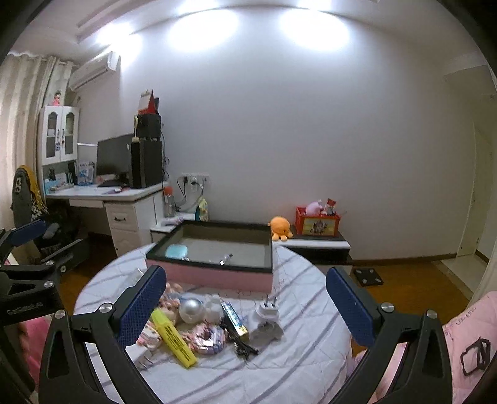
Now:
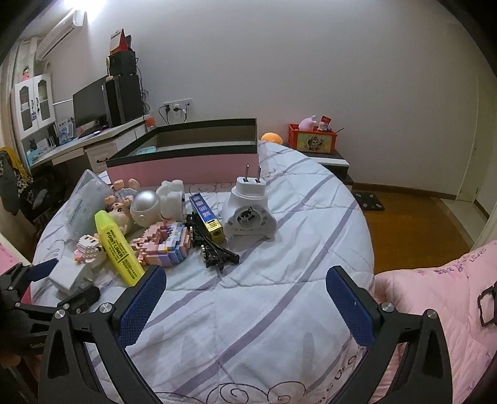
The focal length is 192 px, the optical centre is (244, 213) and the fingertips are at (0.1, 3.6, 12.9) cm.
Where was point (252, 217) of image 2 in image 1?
[267, 324]
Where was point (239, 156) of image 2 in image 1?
[259, 275]
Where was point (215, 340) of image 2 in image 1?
[244, 397]
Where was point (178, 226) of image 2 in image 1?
[217, 329]
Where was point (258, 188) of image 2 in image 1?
[273, 311]
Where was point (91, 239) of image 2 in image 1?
[152, 331]
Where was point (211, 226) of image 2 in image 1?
[240, 330]
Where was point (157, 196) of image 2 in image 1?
[201, 306]
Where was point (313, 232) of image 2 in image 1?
[307, 334]
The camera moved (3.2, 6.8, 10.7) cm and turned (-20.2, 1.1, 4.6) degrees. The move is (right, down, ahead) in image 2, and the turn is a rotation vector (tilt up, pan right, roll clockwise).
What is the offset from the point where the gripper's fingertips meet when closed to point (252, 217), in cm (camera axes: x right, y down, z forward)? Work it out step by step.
Match in image 1: (267, 324)
Lens distortion: too large to triangulate
Depth by eye ≈ 19.1 cm
Right of the camera = (x − centre x) × depth ÷ focal length = (252 − 244) × 19.1 ÷ 192 = 0.8 cm
Down from the camera = (y − centre y) × depth ÷ focal length = (217 − 213) × 19.1 ÷ 192 = 0.4 cm
Offset = (right, down, depth) − fingertips = (0.8, 0.4, 19.1) − (0.1, 3.6, 12.9) = (0.7, -3.2, 6.2) cm
Would closing now pinch that exact spot? no
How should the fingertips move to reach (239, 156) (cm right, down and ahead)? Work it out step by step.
Match in image 1: (259, 275)
Lens distortion: too large to triangulate
Depth by eye ≈ 26.7 cm
Right of the camera ≈ -0.7 cm
Down from the camera ≈ -8.2 cm
Offset = (right, down, depth) − fingertips = (-0.7, -8.2, 26.7) − (0.1, 3.6, 12.9) = (-0.8, -11.8, 13.8) cm
Would closing now pinch that exact spot? no
